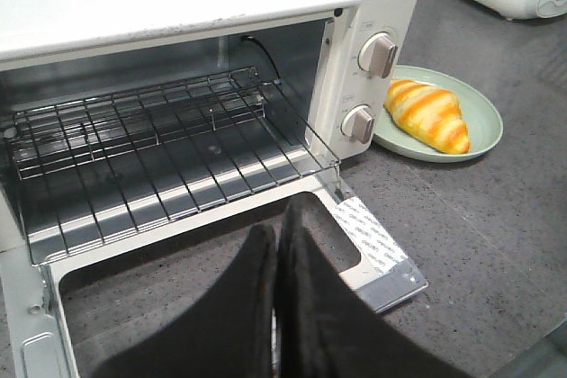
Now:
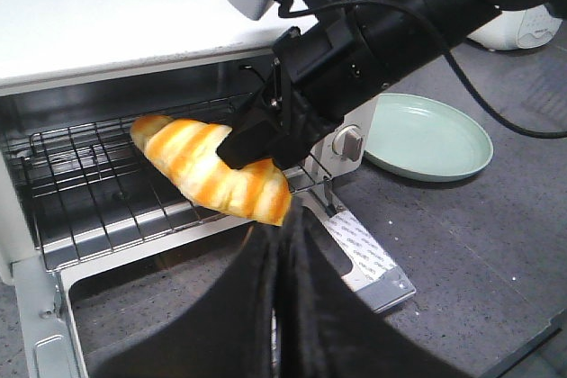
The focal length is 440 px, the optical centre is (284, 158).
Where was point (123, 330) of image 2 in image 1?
[118, 323]
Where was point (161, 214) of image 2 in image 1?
[155, 200]
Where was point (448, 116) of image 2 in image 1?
[462, 92]
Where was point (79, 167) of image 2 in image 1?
[67, 148]
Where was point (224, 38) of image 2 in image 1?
[223, 9]
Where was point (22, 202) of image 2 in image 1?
[4, 187]
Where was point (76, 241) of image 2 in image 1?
[64, 230]
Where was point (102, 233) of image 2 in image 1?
[91, 221]
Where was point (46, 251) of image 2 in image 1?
[31, 241]
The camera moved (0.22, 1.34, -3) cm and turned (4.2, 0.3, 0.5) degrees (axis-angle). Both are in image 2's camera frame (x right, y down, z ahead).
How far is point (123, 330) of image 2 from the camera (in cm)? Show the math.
In image 1: (118, 323)
Lens distortion: small
Without the rotation = (118, 323) rotated by (-4.2, -0.3, -0.5) degrees = (112, 363)
Shift in y = 363 - 330 = 33 px
Pixels from centre = 363 - 158 = 205 px
Depth = (focal length * move down - pixels from centre * move ahead) / shift = (440 * 1.34 - 205 * (-3)) / 33 = (589.6 - (-615)) / 33 = 1204.6 / 33 = 36.5 cm
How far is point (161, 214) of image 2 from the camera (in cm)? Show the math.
In image 1: (155, 200)
Lens distortion: small
Without the rotation = (155, 200) rotated by (-4.2, -0.3, -0.5) degrees = (152, 234)
Shift in y = 234 - 214 = 20 px
Pixels from centre = 234 - 158 = 76 px
Depth = (focal length * move down - pixels from centre * move ahead) / shift = (440 * 1.34 - 76 * (-3)) / 20 = (589.6 - (-228)) / 20 = 817.6 / 20 = 40.9 cm
